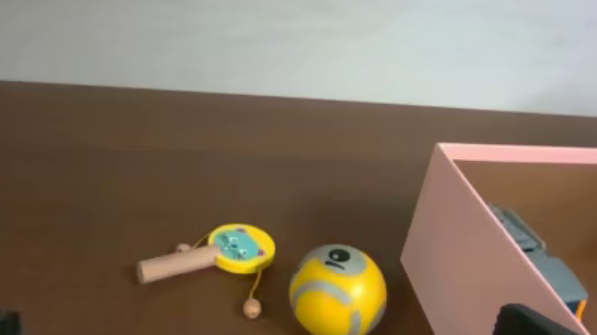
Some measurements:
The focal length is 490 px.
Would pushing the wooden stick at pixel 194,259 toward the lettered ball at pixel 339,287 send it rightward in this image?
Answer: Yes
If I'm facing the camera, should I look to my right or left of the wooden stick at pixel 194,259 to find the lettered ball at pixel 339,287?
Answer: Left
